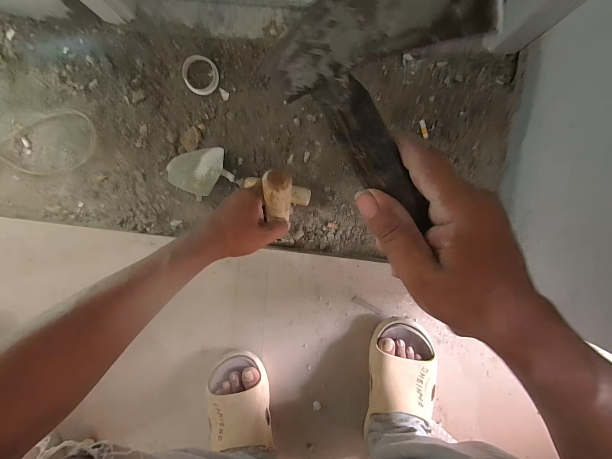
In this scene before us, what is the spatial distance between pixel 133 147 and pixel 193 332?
1.204 feet

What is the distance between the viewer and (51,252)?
1.598ft

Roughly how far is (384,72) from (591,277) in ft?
1.33

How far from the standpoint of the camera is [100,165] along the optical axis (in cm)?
51.3

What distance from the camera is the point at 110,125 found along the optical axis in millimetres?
505

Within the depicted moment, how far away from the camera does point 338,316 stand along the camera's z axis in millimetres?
478

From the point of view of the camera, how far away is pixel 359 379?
491 mm

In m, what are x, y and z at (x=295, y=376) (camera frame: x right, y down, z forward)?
(-0.020, 0.270, 0.491)

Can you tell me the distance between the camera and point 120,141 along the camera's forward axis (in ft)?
1.67

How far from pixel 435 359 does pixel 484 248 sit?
381mm

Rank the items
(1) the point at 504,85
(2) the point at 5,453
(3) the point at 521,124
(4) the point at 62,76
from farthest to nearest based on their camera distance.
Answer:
(4) the point at 62,76, (1) the point at 504,85, (3) the point at 521,124, (2) the point at 5,453

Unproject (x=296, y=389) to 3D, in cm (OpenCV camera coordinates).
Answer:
(-1.7, 29.5, 49.4)

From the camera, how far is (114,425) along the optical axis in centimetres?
53.3

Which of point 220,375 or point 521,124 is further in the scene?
point 220,375

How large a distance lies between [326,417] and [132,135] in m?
0.65

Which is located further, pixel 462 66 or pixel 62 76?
pixel 62 76

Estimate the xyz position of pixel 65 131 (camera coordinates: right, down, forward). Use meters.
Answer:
(-0.453, -0.185, 0.504)

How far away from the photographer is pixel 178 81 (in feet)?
1.62

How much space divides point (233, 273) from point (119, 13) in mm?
485

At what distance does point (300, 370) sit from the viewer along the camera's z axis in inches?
19.29

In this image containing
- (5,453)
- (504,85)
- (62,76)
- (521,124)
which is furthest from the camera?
(62,76)

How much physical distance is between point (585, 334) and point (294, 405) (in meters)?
0.44
